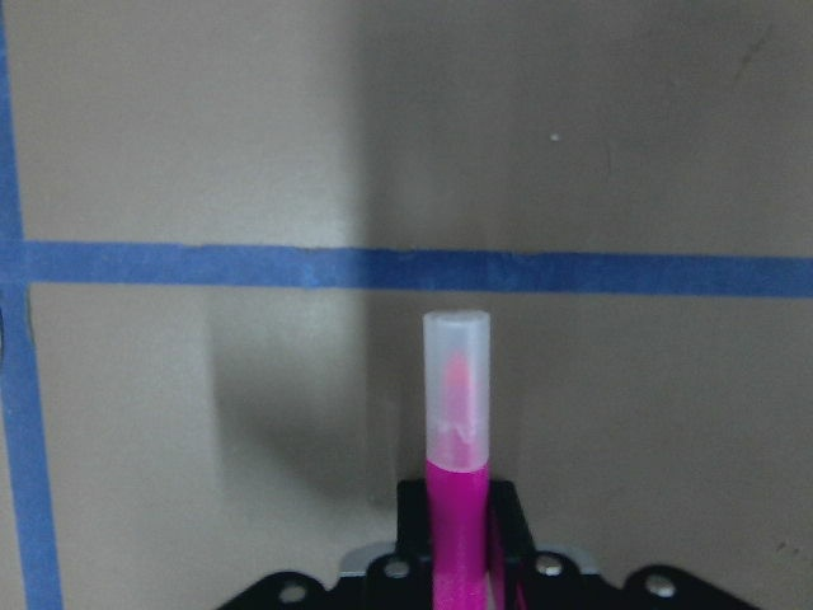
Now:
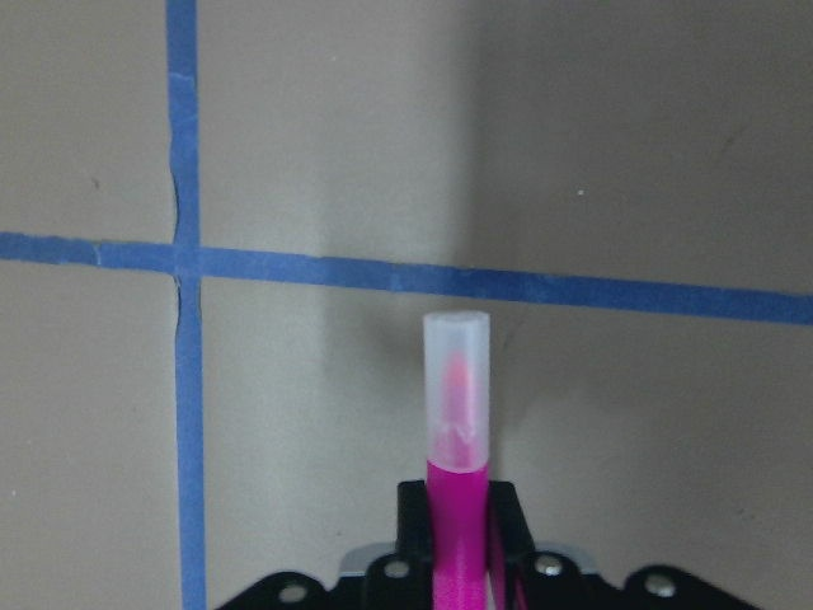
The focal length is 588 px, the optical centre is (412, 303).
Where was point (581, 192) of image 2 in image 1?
[555, 137]
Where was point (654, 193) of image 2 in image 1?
[652, 134]
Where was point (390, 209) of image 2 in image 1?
[294, 172]
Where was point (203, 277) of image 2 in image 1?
[33, 284]
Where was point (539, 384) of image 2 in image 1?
[513, 402]
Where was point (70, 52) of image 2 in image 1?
out of view
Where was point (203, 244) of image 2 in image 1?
[29, 237]
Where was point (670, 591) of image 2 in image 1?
on the gripper
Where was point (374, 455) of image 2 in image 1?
[296, 516]
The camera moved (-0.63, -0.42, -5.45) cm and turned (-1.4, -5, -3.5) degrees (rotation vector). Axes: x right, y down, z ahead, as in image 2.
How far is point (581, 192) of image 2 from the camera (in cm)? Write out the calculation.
In image 1: (555, 137)
Lens distortion: small
With the camera's turn undone = (555, 137) rotated by (1.4, 5, 3.5) degrees = (623, 128)
Shift in y = 128 - 192 = -64 px
Pixels from centre = 128 - 303 = -175 px
Depth = (focal length * move down - pixels from centre * move ahead) / shift = (588 * (-0.42) - (-175) * (-5.45)) / (-64) = (-246.96 - 953.75) / (-64) = -1200.71 / (-64) = 18.8 cm
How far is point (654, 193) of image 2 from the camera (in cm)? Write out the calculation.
In image 1: (652, 134)
Lens distortion: small
With the camera's turn undone = (652, 134) rotated by (1.4, 5, 3.5) degrees = (727, 128)
Shift in x = 727 - 654 = 73 px
Pixels from centre = 727 - 412 = 315 px
Depth = (focal length * move right - pixels from centre * move ahead) / shift = (588 * (-0.63) - 315 * (-5.45)) / 73 = (-370.44 - (-1716.75)) / 73 = 1346.31 / 73 = 18.4 cm
